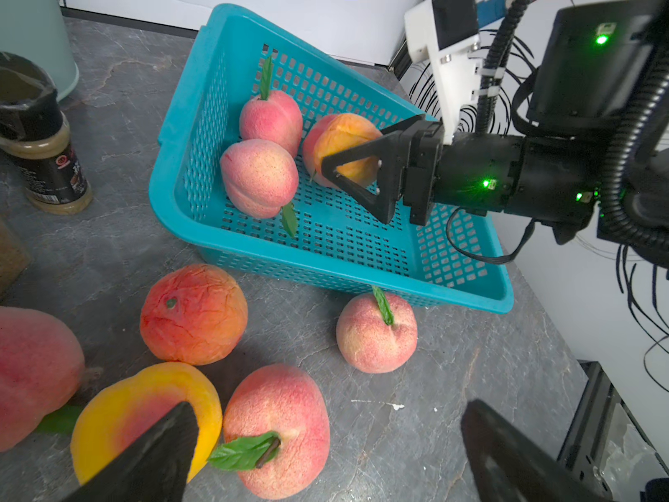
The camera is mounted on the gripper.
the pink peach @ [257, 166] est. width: 7.0 centimeters
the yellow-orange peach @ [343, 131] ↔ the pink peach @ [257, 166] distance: 8.4 centimeters
